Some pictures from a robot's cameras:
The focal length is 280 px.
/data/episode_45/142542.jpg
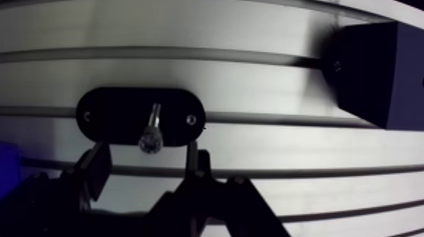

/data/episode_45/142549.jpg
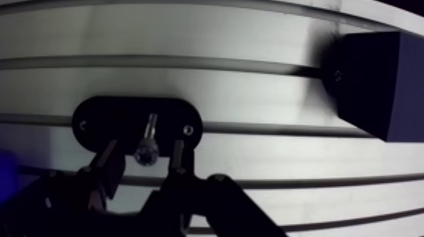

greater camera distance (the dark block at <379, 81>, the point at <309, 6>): point at <309, 6>
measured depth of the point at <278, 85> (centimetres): 21.9
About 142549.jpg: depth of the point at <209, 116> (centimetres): 22.0
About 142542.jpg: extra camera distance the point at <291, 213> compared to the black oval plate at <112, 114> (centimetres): 4.7
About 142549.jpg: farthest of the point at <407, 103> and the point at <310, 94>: point at <310, 94>
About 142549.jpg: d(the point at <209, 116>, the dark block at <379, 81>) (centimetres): 13.2
